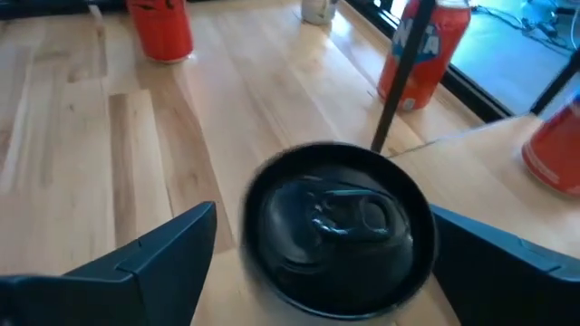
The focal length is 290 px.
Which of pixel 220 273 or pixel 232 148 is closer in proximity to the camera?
pixel 220 273

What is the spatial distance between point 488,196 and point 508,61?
102.15 inches

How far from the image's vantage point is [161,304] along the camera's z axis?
68 millimetres

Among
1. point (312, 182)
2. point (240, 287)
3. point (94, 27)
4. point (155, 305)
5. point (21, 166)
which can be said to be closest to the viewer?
point (155, 305)

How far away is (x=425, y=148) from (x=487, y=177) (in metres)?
0.054

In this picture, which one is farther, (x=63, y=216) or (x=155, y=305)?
(x=63, y=216)

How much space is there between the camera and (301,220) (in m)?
0.085

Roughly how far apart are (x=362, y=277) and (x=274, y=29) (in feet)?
1.504

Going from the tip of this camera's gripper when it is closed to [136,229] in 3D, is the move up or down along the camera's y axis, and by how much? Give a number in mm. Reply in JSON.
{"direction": "down", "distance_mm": 36}

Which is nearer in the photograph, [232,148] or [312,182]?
[312,182]

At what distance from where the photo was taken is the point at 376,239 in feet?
0.261

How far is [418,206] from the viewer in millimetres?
89

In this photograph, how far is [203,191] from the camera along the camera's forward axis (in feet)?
0.877

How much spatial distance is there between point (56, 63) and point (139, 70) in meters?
0.103

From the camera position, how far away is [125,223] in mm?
242

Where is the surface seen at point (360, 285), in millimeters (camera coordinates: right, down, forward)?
(17, 32, 78)

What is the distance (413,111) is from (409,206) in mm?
301

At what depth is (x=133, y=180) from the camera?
0.269 m

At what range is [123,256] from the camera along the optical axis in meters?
0.064

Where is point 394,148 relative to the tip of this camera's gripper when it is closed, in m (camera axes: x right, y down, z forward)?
(0.098, -0.035, 0.212)

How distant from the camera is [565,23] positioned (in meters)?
2.581

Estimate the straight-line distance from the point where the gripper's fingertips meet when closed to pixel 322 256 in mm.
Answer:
30

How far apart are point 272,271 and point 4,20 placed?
588 millimetres

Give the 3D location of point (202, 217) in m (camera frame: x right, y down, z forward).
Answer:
(-0.028, 0.016, 0.089)

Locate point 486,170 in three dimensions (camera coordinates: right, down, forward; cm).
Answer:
(16.3, 0.6, 25.0)

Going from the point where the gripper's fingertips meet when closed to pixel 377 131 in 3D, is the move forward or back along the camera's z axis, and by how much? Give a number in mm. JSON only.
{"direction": "forward", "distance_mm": 104}

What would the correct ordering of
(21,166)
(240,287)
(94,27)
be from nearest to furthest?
(240,287) → (21,166) → (94,27)
